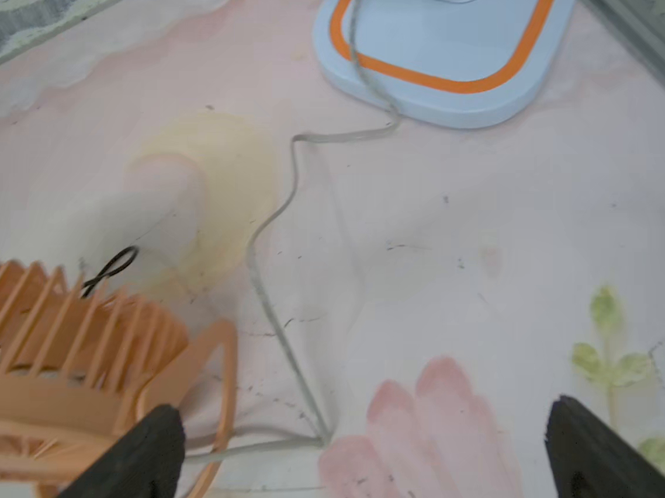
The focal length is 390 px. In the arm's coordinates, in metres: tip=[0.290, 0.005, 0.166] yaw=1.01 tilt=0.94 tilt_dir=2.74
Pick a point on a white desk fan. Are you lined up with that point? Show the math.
White desk fan: at (447, 37)
Where the gripper would land, going straight down: (414, 412)
Error right in the picture ≈ 0.039 m
Error up in the picture ≈ 0.238 m
Picture right, in the arm's axes = (cos(yaw), sin(yaw)) = (cos(1.01), sin(1.01)) = (0.532, 0.847)
Picture up, in the arm's axes = (-sin(yaw), cos(yaw)) = (-0.847, 0.532)
Move = error right · picture right + error up · picture up = 0.039 · (0.532, 0.847) + 0.238 · (-0.847, 0.532) = (-0.181, 0.160) m
New position = tip + move = (0.290, 0.005) + (-0.181, 0.160) = (0.109, 0.165) m
Length of the move = √((-0.181)² + 0.160²) = 0.242 m
Lined up (within 0.02 m)? 0.242 ≥ 0.02, so no
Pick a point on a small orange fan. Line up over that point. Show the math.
Small orange fan: at (6, 372)
Where the gripper would land, going straight down: (414, 412)
Error right in the picture ≈ -0.155 m
Error up in the picture ≈ 0.012 m
Picture right, in the arm's axes = (cos(yaw), sin(yaw)) = (cos(1.01), sin(1.01)) = (0.532, 0.847)
Picture up, in the arm's axes = (-sin(yaw), cos(yaw)) = (-0.847, 0.532)
Move = error right · picture right + error up · picture up = -0.155 · (0.532, 0.847) + 0.012 · (-0.847, 0.532) = (-0.093, -0.125) m
New position = tip + move = (0.290, 0.005) + (-0.093, -0.125) = (0.197, -0.120) m
Length of the move = √((-0.093)² + (-0.125)²) = 0.156 m
Lined up to begin with (within 0.02 m)? 0.156 ≥ 0.02, so no
